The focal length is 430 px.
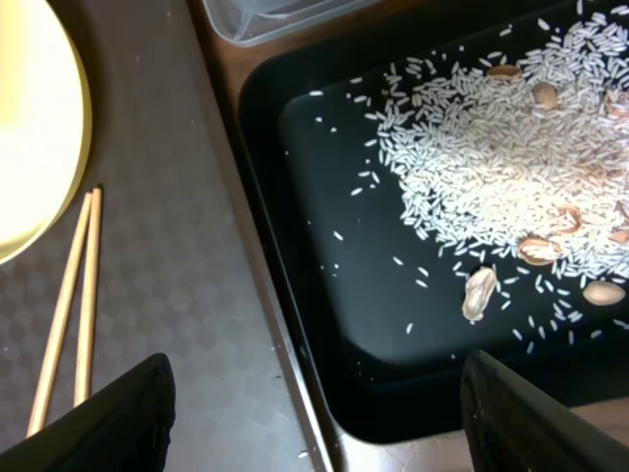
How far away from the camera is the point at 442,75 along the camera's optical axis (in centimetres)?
21.6

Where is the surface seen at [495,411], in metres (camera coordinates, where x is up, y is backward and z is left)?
(-0.032, -0.079, -0.034)

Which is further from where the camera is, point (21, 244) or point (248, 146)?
point (21, 244)

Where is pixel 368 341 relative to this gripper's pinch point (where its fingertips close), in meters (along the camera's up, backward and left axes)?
(-0.024, -0.140, -0.031)

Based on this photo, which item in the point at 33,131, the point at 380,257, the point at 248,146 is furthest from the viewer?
the point at 33,131

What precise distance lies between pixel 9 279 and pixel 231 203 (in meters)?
0.156

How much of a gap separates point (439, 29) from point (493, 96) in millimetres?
43

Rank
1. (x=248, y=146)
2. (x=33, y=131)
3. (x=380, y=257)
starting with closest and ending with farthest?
(x=248, y=146), (x=380, y=257), (x=33, y=131)

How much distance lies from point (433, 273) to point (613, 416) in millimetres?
118

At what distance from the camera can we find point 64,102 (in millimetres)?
244

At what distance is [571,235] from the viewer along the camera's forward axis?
8.38 inches

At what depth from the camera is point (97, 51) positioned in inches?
9.55

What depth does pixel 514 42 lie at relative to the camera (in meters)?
0.210

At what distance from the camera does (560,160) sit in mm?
206

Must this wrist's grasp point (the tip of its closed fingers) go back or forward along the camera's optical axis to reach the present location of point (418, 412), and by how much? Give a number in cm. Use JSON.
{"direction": "forward", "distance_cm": 11.9}

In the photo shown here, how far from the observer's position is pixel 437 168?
22.0 cm

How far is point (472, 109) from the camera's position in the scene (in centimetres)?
21.5

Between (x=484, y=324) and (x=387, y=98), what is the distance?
0.129 m

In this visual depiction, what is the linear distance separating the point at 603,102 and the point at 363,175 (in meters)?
0.119

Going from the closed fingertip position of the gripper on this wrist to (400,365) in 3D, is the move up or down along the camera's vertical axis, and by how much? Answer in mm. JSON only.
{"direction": "down", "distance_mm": 36}

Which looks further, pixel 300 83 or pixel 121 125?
pixel 121 125

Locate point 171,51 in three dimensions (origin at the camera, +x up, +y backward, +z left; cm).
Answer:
(10.3, -23.6, 8.0)

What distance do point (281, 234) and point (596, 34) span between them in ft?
0.599

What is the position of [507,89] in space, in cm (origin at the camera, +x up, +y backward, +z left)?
(7.3, -21.2, -9.6)

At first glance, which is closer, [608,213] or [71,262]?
[608,213]

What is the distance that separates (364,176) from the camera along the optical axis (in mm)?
227

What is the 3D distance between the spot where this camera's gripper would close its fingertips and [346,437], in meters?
0.170
